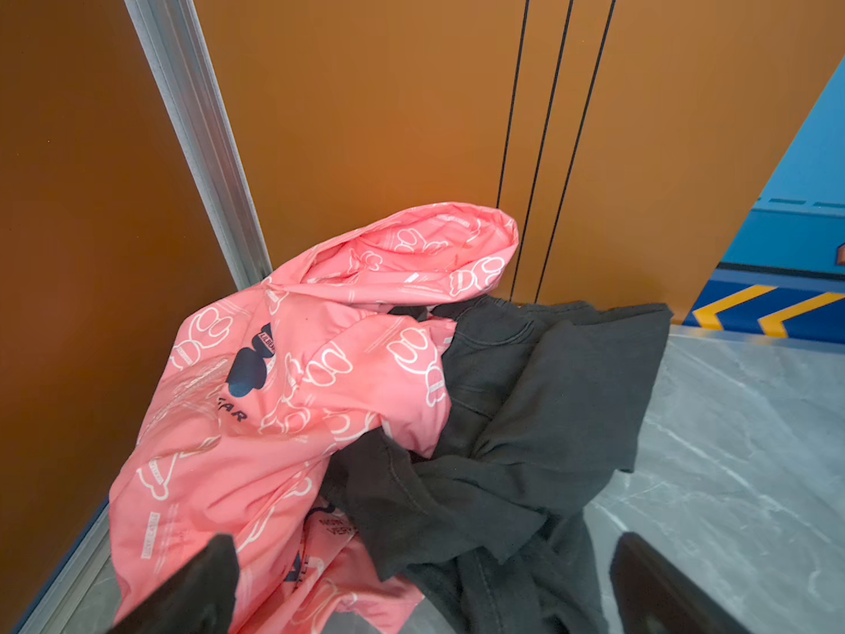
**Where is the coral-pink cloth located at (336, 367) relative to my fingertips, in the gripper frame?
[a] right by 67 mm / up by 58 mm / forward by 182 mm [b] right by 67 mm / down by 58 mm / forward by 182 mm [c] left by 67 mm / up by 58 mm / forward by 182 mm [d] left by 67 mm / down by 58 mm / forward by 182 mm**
[d]

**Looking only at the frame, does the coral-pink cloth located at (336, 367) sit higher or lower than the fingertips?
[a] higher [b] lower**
[a]

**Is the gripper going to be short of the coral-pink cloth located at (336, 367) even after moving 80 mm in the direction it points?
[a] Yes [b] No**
[a]

